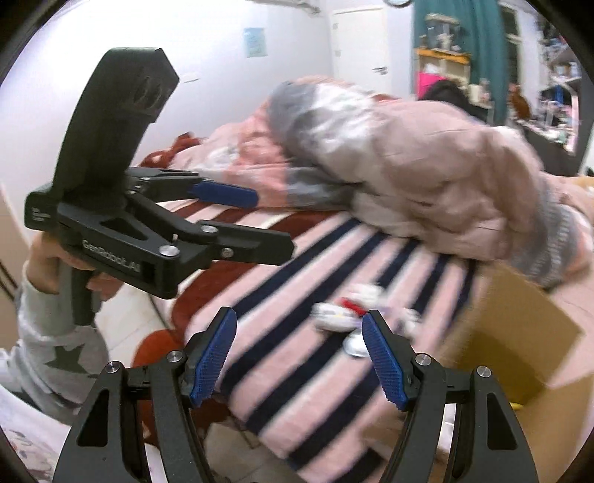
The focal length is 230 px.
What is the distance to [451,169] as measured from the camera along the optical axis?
11.93 inches

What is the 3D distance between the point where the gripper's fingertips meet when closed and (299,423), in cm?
18.6

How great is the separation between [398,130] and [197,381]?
43.8 centimetres

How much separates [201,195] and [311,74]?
335.0 centimetres

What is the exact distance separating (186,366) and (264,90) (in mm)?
2941

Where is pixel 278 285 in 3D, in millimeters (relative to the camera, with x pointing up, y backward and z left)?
(-53, -371, 28)

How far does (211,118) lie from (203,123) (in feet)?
0.33

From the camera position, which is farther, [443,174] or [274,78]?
[274,78]

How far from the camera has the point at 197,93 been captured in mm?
1752

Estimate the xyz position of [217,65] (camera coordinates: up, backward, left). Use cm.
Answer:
(197.3, -169.0, 83.0)

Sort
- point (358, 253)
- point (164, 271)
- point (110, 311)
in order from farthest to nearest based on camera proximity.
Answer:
point (110, 311), point (358, 253), point (164, 271)

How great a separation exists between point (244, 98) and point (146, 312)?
236.9 centimetres

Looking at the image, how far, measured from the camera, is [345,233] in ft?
1.52

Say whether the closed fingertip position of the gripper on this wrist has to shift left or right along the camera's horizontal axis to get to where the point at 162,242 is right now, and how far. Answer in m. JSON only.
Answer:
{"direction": "left", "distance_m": 0.052}

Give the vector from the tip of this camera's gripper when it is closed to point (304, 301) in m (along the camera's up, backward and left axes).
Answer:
(-0.038, -0.217, -0.011)

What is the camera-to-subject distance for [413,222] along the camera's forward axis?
423mm

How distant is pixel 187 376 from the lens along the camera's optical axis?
0.222 ft

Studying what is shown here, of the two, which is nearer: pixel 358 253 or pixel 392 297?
pixel 392 297

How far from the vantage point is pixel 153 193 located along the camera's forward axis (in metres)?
0.14

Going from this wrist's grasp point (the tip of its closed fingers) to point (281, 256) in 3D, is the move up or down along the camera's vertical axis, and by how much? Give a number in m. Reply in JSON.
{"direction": "up", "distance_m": 0.035}

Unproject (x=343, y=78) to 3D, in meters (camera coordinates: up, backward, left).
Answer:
(2.605, -2.635, -0.710)

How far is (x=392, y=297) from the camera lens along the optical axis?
0.34 metres

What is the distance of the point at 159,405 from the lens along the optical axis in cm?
5.2

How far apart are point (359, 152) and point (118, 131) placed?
1.269 feet

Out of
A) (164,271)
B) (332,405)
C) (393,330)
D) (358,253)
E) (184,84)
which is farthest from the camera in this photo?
(184,84)

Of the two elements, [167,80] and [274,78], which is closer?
[167,80]

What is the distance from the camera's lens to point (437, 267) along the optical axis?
1.218 ft
